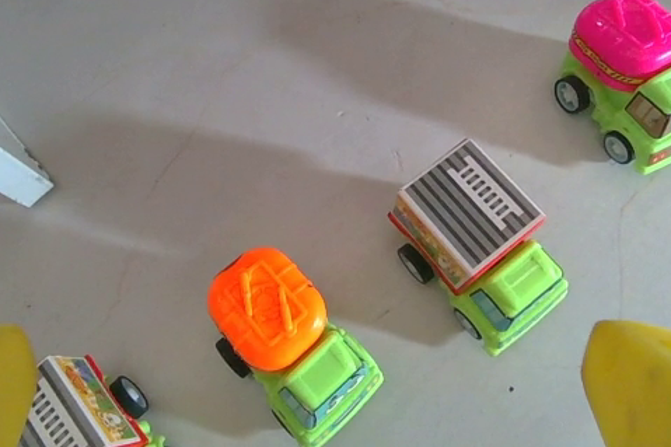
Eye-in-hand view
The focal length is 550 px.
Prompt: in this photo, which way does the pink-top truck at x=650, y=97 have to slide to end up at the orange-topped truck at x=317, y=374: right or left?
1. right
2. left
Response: 2. left

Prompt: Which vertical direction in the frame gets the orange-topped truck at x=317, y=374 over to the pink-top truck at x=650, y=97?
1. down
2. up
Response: 2. up

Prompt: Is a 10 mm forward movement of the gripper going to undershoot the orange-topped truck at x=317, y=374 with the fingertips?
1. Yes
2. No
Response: 1. Yes

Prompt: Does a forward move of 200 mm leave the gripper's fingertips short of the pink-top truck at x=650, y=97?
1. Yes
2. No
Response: 2. No

